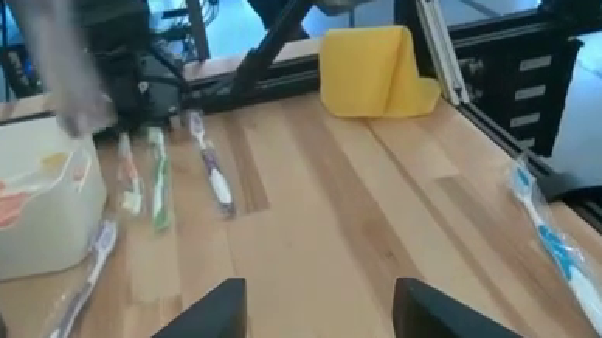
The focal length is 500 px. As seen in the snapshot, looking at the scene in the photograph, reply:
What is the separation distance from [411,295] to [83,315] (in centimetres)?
34.0

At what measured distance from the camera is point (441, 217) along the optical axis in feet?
1.372

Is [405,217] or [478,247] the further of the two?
[405,217]

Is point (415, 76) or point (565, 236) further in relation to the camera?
point (415, 76)

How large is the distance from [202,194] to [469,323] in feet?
1.378

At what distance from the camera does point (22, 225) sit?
0.381 m

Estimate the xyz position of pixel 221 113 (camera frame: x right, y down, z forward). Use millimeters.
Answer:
(-99, -66, 623)

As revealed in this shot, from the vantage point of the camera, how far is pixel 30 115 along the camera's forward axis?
0.694 metres

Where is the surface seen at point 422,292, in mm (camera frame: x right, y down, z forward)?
(23, 24, 96)

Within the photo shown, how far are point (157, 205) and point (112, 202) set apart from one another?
54 millimetres

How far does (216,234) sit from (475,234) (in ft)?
0.698

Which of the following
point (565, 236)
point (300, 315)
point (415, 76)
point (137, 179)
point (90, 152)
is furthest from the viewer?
point (415, 76)

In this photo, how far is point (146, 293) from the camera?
37.8 cm

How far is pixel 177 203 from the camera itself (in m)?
0.475

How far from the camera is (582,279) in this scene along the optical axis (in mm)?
335

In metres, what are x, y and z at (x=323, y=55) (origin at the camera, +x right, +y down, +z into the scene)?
(0.025, -0.130, 0.594)

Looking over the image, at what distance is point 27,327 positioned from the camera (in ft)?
1.183

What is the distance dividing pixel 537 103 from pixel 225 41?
2.284m

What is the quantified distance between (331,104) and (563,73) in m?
0.351

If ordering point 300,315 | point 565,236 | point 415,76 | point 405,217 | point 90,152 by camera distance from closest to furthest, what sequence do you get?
1. point 300,315
2. point 565,236
3. point 405,217
4. point 90,152
5. point 415,76

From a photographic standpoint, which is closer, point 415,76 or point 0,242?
point 0,242

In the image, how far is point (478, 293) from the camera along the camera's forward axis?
0.346 m

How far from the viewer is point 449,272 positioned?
365 mm
